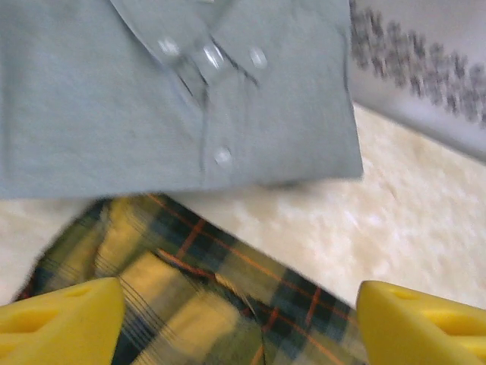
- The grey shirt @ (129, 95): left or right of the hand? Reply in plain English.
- I'm going with left.
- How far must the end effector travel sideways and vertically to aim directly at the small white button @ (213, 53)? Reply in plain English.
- About 1.9cm to the left and 6.3cm up.
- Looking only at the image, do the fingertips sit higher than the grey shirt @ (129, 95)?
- No.
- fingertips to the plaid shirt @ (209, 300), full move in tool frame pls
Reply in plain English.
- Move 2.7cm to the left, 13.8cm down and 12.5cm forward.
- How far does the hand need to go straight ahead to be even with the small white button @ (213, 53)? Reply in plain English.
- Looks like 15.3cm.
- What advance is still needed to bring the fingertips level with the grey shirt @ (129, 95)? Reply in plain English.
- The grey shirt @ (129, 95) is 12.7cm ahead.
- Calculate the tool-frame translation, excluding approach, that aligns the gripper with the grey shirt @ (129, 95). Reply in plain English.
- Aligning the claw with the grey shirt @ (129, 95) in the end effector's frame takes 7.2cm to the left and 4.0cm up.
